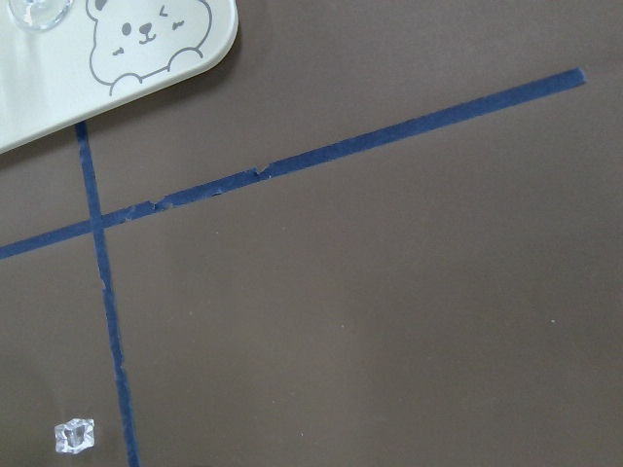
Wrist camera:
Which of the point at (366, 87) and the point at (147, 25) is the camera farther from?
the point at (147, 25)
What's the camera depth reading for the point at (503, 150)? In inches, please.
approximately 10.0 inches
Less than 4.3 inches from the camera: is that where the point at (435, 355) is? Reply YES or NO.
NO
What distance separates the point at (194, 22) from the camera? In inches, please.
approximately 12.3 inches
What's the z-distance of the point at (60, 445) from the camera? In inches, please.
approximately 12.8 inches
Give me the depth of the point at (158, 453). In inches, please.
approximately 12.0 inches
